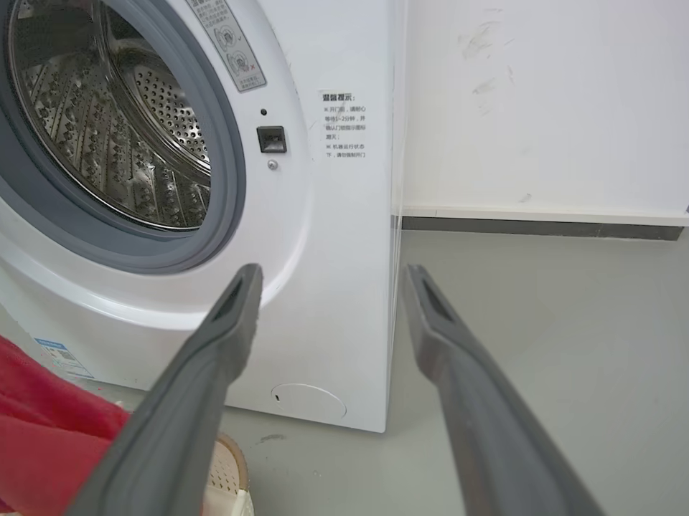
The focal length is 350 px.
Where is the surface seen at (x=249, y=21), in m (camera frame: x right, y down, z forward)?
(-0.066, -0.164, 0.235)

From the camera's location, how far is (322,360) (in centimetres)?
44.7

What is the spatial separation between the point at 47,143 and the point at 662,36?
1.039 metres

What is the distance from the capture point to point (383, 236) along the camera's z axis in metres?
0.310

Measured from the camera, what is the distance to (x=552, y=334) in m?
0.699

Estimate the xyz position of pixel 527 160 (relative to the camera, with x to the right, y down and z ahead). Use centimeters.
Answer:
(42.2, -22.8, 83.0)

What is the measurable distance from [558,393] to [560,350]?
9.5 centimetres

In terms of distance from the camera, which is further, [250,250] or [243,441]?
[243,441]

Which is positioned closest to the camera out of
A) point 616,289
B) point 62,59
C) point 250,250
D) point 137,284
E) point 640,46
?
point 250,250

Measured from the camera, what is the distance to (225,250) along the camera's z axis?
0.384 metres

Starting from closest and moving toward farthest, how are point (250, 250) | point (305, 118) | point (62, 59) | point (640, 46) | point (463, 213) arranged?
point (305, 118) < point (250, 250) < point (62, 59) < point (640, 46) < point (463, 213)

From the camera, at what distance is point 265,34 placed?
23.6 centimetres

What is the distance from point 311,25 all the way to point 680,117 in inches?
34.21

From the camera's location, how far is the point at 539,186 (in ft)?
2.834

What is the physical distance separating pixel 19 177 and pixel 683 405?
1.014 metres

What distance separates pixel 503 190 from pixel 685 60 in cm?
40.0

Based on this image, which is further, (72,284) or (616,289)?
(616,289)

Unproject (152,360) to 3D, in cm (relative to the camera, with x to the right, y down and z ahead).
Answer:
(-30.2, 16.1, 53.6)

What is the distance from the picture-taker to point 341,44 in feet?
0.726

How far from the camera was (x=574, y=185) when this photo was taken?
2.769ft

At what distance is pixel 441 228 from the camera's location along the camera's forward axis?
98.7 cm

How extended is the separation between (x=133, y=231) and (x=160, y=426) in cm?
50.4

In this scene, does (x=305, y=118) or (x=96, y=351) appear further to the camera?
(x=96, y=351)
